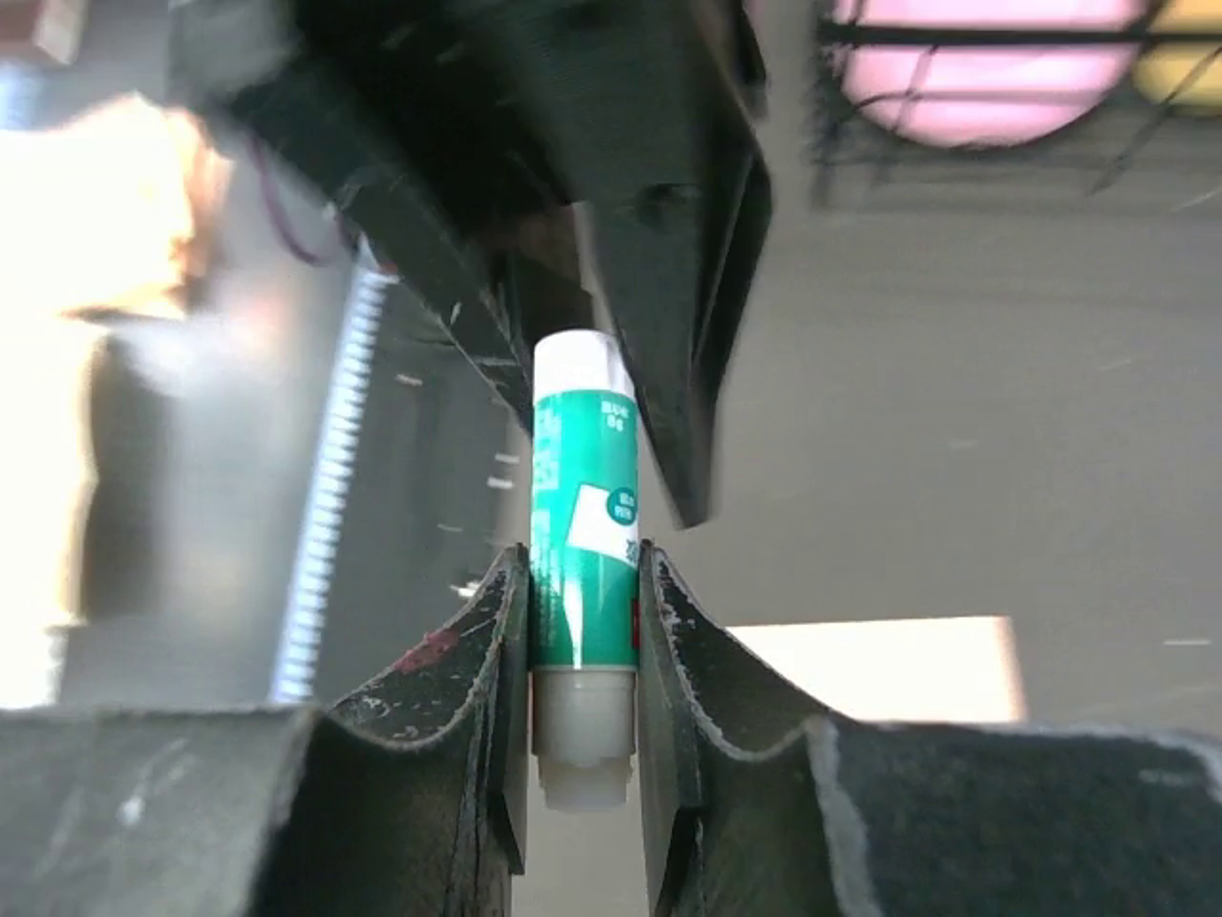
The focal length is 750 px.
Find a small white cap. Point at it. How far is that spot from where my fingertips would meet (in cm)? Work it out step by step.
Where the fingertips would meet: at (592, 566), depth ≈ 14.9 cm
Small white cap: at (583, 705), depth ≈ 12.4 cm
Ahead = object depth − fingertip depth = 12.4 − 14.9 = -2.5 cm
Right of the fingertips ≈ -0.1 cm
Down from the fingertips ≈ 2.0 cm
Total distance = √(ahead² + right² + down²) = √((-2.5)² + (-0.1)² + 2.0²) = 3.2 cm
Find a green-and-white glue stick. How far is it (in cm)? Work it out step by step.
Position in the image: (583, 491)
Opposite edges: (585, 331), (585, 809)
Size in the image = 809 − 331 = 478 px
Actual size ≈ 8.3 cm
Distance = focal length × actual size / size in the image = 750 × 8.3 / 478 = 13.0 cm
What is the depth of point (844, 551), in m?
0.450
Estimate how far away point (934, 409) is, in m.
0.466
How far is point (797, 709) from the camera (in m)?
0.081
